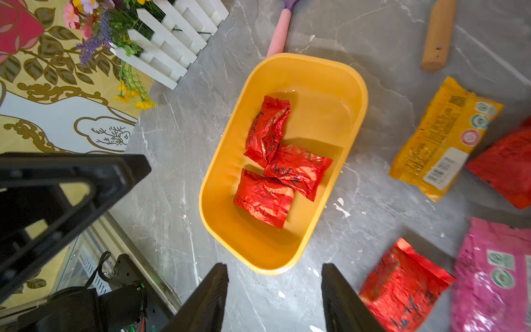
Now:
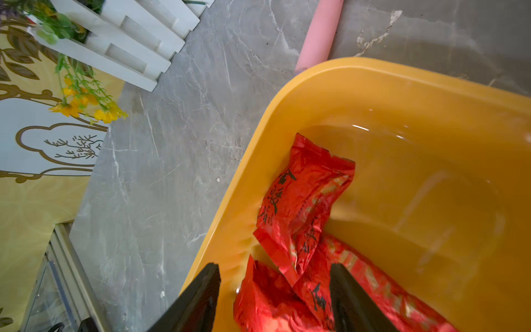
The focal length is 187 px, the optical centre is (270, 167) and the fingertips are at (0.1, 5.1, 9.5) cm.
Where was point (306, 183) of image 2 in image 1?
[268, 114]
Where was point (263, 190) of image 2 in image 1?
[248, 126]
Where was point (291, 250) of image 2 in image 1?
[263, 148]
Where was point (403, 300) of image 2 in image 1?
[310, 154]
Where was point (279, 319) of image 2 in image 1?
[257, 185]
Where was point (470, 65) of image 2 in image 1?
[342, 58]
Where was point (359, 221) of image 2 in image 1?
[299, 137]
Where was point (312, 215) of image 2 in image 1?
[272, 130]
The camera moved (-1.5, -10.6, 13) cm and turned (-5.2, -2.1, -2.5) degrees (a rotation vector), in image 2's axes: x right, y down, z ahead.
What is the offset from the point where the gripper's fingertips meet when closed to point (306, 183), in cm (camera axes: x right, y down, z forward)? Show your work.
Match in image 1: (268, 114)
Lens distortion: small, but non-square pixels can throw off triangulation
Depth ≈ 13.3 cm
Right of the camera = (x − centre x) × depth / focal length = (306 − 270) × 13.3 / 187 = 2.6 cm
Down from the camera = (y − centre y) × depth / focal length = (183 − 167) × 13.3 / 187 = 1.1 cm
From the fingertips = (right, down, depth) − fingertips = (2.6, 1.1, 13.3) − (0.1, 5.1, 9.5) = (2.5, -4.0, 3.8) cm
Would closing now pinch that exact spot? no
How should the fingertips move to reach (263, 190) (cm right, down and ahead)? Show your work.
Match in image 1: (248, 126)
Lens distortion: small
Without the rotation = (248, 126) rotated by (5.2, 2.1, 2.5) degrees = (257, 107)
Shift in y = 107 − 190 = -83 px
Pixels from centre = 107 − 167 = -60 px
Depth = (focal length × move down − pixels from centre × move ahead) / shift = (187 × (-10.6) − (-60) × 13) / (-83) = (-1982.2 − (-780)) / (-83) = -1202.2 / (-83) = 14.5 cm
Right of the camera = (x − centre x) × depth / focal length = (263 − 270) × 14.5 / 187 = -0.5 cm
Down from the camera = (y − centre y) × depth / focal length = (190 − 167) × 14.5 / 187 = 1.8 cm
From the fingertips = (right, down, depth) − fingertips = (-0.5, 1.8, 14.5) − (0.1, 5.1, 9.5) = (-0.6, -3.3, 5.0) cm
Would closing now pinch that exact spot? no
